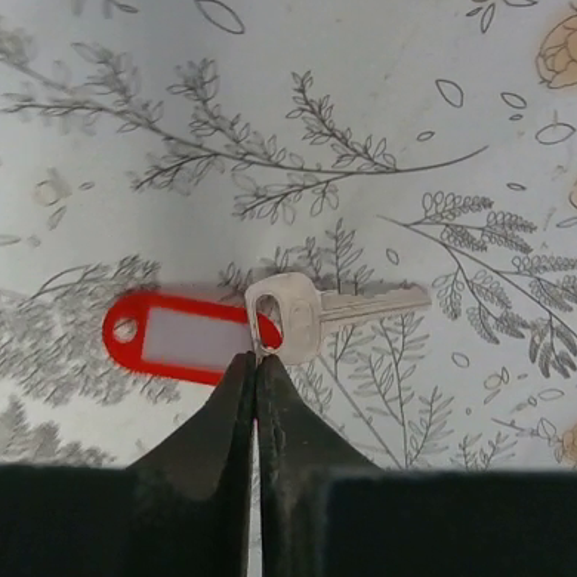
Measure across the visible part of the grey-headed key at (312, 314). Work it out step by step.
Physical span ≈ 5.2 cm
Edges: (250, 327), (427, 291)
Span in pixels = √((427 − 250)² + (327 − 291)²) = 181 px
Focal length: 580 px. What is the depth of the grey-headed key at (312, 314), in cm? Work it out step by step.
Depth = focal length × physical span / span in pixels = 580 × 5.2 / 181 = 16.7 cm
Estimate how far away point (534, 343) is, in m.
0.181
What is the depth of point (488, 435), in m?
0.204
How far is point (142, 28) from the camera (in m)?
0.122
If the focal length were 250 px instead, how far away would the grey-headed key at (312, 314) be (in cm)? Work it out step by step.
Depth = focal length × physical span / span in pixels = 250 × 5.2 / 181 = 7.2 cm
